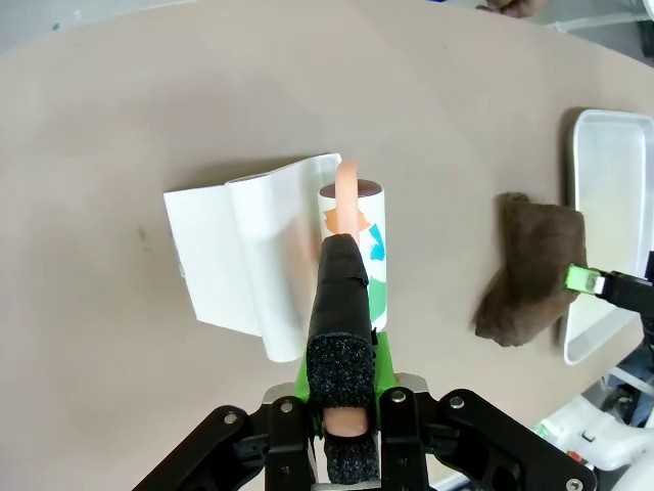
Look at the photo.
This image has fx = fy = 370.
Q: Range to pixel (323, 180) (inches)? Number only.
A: 10.1
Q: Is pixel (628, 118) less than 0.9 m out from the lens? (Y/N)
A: Y.
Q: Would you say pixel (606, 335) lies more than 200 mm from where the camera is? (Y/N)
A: Y.
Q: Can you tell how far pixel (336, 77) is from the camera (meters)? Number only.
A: 0.266
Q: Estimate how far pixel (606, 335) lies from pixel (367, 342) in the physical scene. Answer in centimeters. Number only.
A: 60.3
